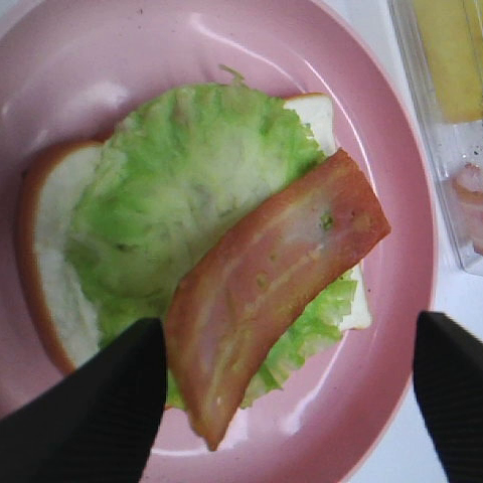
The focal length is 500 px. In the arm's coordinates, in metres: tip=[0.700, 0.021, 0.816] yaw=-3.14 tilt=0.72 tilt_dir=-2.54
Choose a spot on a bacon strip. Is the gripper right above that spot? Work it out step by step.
Bacon strip: pixel (252, 286)
Going straight down, the gripper lands at: (207, 323)
Offset right in the image ≈ 0.020 m
Offset up in the image ≈ 0.009 m
Image right, in the arm's axes = (cos(yaw), sin(yaw)) = (cos(-3.14), sin(-3.14)) = (-1.000, -0.002)
Image up, in the arm's axes = (-sin(yaw), cos(yaw)) = (0.002, -1.000)
Move = offset right × image right + offset up × image up = 0.020 × (-1.000, -0.002) + 0.009 × (0.002, -1.000) = (-0.020, -0.009) m
Target = tip + move = (0.700, 0.021) + (-0.020, -0.009) = (0.680, 0.012) m
Distance to move = √((-0.020)² + (-0.009)²) = 0.022 m
Lined up (within 0.02 m)? 0.022 ≥ 0.02, so no
